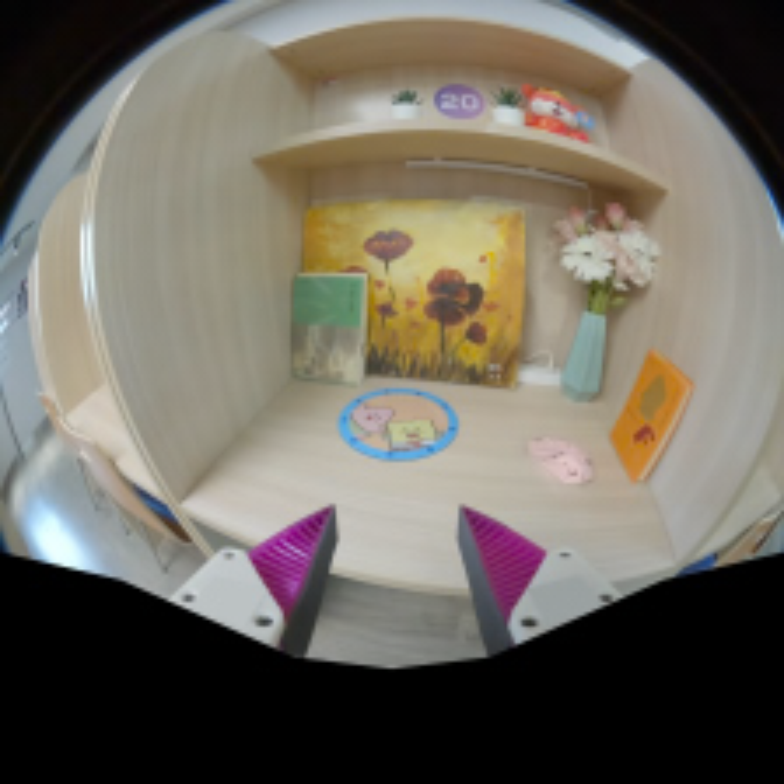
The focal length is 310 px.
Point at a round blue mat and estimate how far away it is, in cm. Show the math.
Position in the image: (362, 404)
Opposite edges: (341, 425), (456, 425)
Span in pixels = 456 - 341 = 115 px
Actual span ≈ 20.8 cm
Depth = focal length * actual span / span in pixels = 310 * 20.8 / 115 = 56.1 cm
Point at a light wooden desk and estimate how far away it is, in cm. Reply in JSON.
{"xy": [281, 474], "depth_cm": 43.7}
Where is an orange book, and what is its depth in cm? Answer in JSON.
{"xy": [652, 414], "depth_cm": 34.9}
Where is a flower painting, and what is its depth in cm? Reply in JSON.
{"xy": [421, 288], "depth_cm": 61.8}
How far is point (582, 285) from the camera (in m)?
0.591
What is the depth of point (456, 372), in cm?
65.5
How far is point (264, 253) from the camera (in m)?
0.518
